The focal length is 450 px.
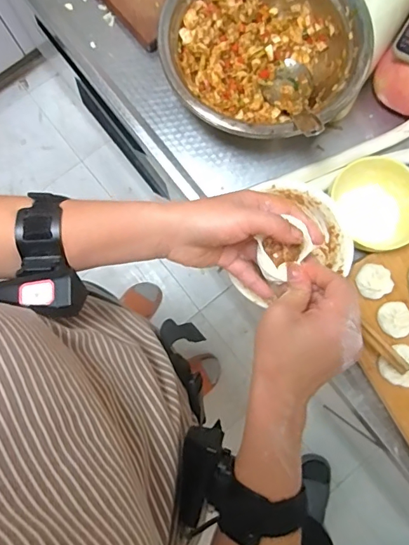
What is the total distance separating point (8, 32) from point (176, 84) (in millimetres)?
1020

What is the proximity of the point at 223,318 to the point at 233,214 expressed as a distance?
3.492 feet

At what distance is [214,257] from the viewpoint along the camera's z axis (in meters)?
0.40

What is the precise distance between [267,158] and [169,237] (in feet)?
0.99

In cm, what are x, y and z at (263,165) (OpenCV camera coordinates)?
(7.9, -14.6, 60.1)

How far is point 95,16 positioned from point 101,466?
0.60 meters

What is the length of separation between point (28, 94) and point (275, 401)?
146.1 centimetres

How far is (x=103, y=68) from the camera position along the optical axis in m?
0.62

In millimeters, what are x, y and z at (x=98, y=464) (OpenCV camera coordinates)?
(-63, 112, 286)

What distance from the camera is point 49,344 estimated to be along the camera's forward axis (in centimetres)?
30.5

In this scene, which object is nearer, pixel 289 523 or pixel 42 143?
pixel 289 523

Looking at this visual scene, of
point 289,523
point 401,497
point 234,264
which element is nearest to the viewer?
point 289,523

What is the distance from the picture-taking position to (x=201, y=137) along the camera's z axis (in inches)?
23.89

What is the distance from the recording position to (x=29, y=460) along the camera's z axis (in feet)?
0.83

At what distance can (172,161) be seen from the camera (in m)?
0.60

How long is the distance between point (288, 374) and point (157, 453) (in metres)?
0.12

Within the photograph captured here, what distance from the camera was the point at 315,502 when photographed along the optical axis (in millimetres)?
1341

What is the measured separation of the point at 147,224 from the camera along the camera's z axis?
35.6 cm

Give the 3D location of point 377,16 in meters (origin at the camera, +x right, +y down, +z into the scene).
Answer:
(0.222, -0.327, 0.550)

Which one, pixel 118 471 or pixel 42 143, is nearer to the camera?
pixel 118 471

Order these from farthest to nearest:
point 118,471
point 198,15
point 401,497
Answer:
1. point 401,497
2. point 198,15
3. point 118,471

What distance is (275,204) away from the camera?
38.4 cm

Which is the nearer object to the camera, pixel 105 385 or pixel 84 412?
pixel 84 412
